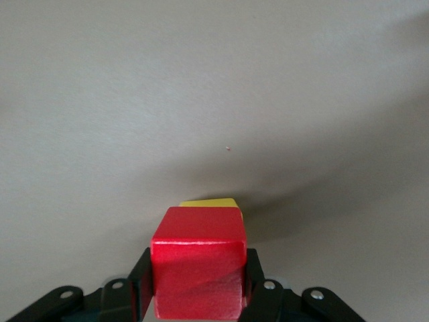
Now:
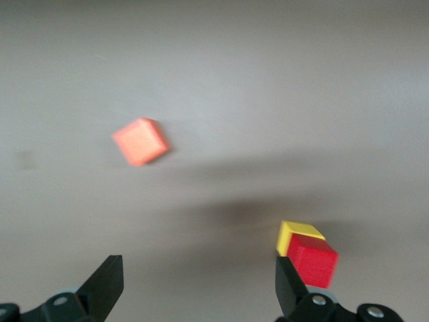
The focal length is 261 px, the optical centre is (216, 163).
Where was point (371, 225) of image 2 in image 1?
[331, 179]
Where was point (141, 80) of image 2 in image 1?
out of view
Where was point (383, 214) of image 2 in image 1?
[347, 155]
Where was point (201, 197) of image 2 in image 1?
[21, 203]
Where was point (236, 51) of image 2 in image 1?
out of view
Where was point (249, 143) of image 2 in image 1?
[73, 86]
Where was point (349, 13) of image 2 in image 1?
out of view
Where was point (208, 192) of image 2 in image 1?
[31, 190]
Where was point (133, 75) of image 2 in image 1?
out of view
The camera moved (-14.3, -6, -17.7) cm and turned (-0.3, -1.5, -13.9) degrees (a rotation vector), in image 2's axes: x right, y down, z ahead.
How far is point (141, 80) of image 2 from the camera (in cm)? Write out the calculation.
In image 1: out of view, so can't triangulate
Depth by eye ≈ 37.7 cm
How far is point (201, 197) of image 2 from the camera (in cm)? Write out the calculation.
In image 1: (21, 203)
Lens distortion: small
Without the rotation = (21, 203) rotated by (0.3, 1.5, 13.9) degrees = (28, 155)
Parallax in x = 28 - 201 = -173 px
Pixels from centre = 28 - 216 = -188 px
Depth = (focal length × move right - pixels from centre × move ahead) / parallax = (261 × (-14.3) - (-188) × (-17.7)) / (-173) = (-3732.3 - 3327.6) / (-173) = -7059.9 / (-173) = 40.8 cm
